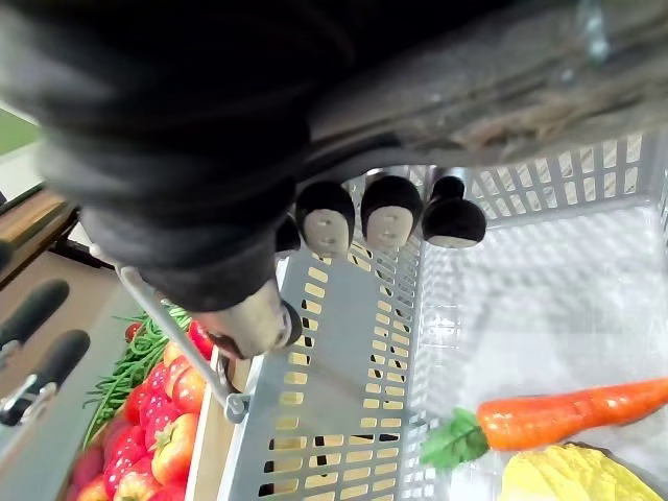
**Question:** how far away is pixel (461, 355) from the camera in this shot
I need it in meters. Digits only.
**Answer:** 0.299

**Question:** What's the 3D distance pixel (398, 243) to pixel (142, 236)? I need it in meters. Digits only.
**Answer:** 0.076

**Question:** So how far away from us is pixel (398, 243) in this picture? I need it in meters. Digits only.
**Answer:** 0.108

**Question:** From where this photo was taken, how far away is pixel (394, 287)? I need it in meters. Digits only.
**Answer:** 0.318

